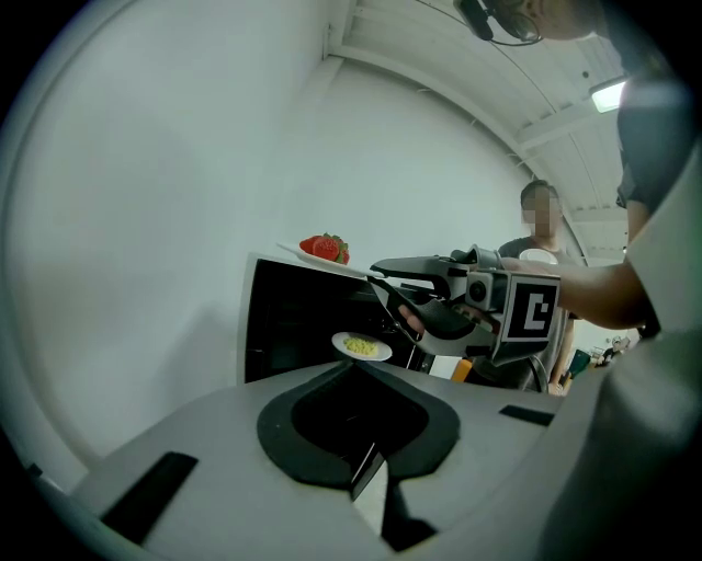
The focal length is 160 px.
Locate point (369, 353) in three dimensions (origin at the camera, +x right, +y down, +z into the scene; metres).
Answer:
(0.038, 0.175, 0.368)

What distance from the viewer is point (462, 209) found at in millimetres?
1094

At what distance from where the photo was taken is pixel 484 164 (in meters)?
1.084

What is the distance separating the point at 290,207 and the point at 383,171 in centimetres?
62.4

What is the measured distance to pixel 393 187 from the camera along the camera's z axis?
968 millimetres

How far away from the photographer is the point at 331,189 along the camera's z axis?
89.6 cm

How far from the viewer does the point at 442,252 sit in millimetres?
1105

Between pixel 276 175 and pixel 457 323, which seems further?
pixel 276 175

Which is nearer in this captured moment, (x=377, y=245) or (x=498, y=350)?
(x=498, y=350)

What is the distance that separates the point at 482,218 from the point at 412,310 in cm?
153.7

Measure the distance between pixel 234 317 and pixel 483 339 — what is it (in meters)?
0.979

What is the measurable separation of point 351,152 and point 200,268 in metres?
1.034

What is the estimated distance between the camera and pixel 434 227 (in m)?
1.064

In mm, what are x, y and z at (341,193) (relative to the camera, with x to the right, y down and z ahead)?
(-66, -508, 913)

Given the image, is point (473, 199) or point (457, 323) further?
point (473, 199)

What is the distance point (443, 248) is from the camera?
1.100 meters

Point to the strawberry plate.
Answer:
(319, 255)

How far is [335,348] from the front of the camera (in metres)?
0.361
